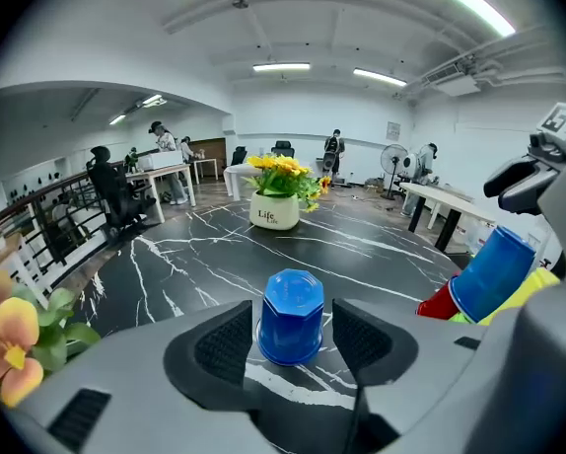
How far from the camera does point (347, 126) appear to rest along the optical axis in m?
3.726

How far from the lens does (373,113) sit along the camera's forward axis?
3400 mm

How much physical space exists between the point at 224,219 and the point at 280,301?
35.6 cm

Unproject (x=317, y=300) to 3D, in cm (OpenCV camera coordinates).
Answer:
(2.3, 5.1, 9.5)

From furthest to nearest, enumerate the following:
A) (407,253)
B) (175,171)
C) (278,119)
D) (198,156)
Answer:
(198,156)
(278,119)
(175,171)
(407,253)

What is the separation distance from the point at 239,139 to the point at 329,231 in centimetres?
511.0

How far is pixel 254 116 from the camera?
394.1 cm

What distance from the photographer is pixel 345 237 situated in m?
0.342

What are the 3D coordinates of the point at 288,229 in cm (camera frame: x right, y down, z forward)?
(1.3, 0.6, 36.8)

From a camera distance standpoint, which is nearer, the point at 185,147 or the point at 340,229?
the point at 340,229

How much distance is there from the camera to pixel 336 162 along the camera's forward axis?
3753mm

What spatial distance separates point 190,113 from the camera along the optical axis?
378.3 cm

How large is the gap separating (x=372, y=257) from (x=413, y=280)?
9.4 centimetres

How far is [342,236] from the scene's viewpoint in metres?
0.344

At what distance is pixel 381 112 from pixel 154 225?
237.76 inches

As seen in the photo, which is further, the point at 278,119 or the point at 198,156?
the point at 198,156

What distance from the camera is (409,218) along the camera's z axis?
2457 mm

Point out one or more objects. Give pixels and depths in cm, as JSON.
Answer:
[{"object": "lone blue cup", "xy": [293, 316], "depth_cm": 8.9}]
